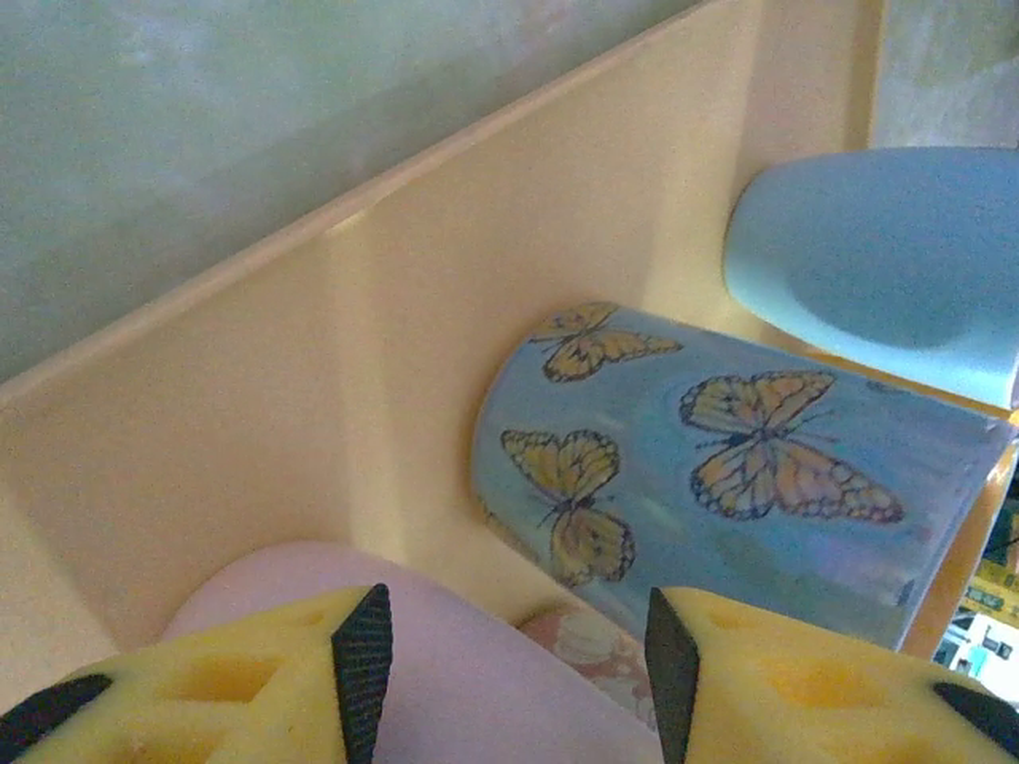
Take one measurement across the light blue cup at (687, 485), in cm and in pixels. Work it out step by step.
Actual size ≈ 10.9 cm
Edge pixels: (479, 421), (938, 564)
Size in pixels = √((938 - 479)² + (564 - 421)²) = 481 px
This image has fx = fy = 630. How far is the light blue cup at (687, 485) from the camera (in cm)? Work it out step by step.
Distance from the camera = focal length · actual size / size in pixels = 630 · 10.9 / 481 = 14.3 cm
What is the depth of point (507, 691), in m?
0.097
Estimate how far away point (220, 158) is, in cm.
11.8
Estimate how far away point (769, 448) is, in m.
0.126
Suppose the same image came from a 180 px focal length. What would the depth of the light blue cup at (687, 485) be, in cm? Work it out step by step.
Distance from the camera = focal length · actual size / size in pixels = 180 · 10.9 / 481 = 4.1 cm
